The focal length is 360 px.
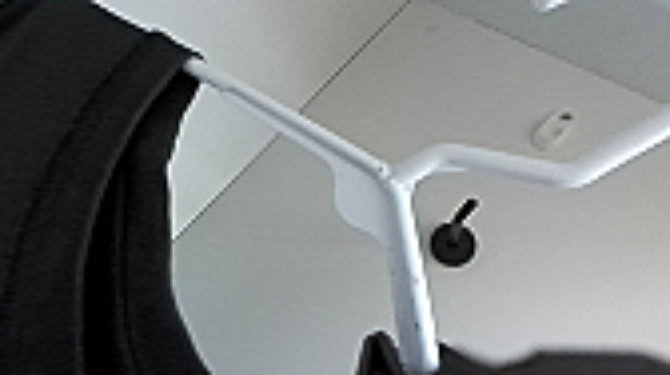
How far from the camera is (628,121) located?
0.315 m

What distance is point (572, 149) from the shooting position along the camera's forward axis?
317mm

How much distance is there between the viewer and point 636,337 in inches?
10.13

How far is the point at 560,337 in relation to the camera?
0.889 feet

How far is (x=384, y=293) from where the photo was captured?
0.334 m
